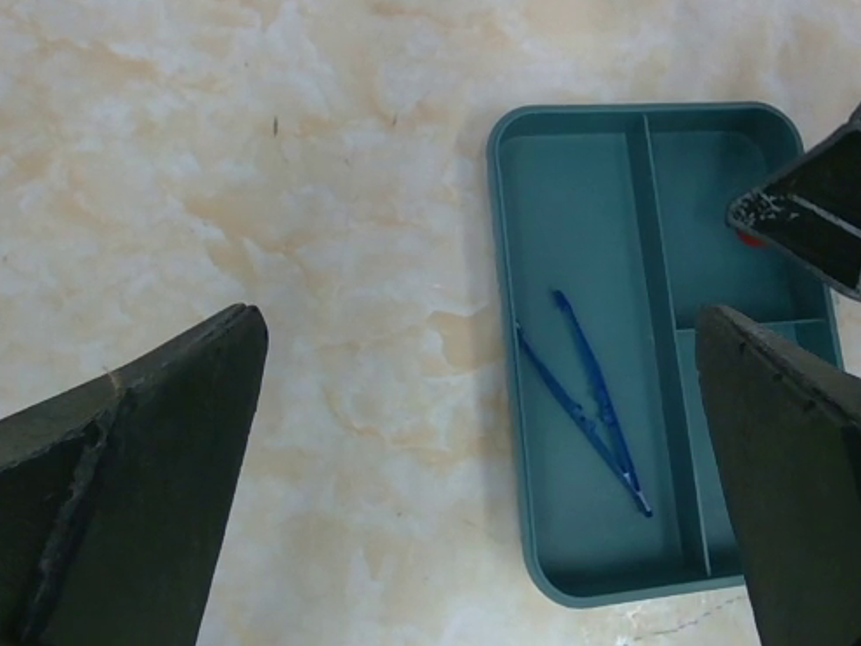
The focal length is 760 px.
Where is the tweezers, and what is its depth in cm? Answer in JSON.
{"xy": [615, 456], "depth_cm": 34.1}
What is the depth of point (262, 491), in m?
0.317
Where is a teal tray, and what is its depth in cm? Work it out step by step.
Position in the image: (615, 177)
Opposite edges: (651, 107), (693, 590)
Size in the image = √((693 - 651)² + (590 - 107)²) = 485 px
Real size ≈ 21.8 cm
Distance from the camera = focal length × real size / size in the image = 760 × 21.8 / 485 = 34.2 cm
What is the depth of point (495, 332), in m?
0.348
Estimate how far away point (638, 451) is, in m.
0.344
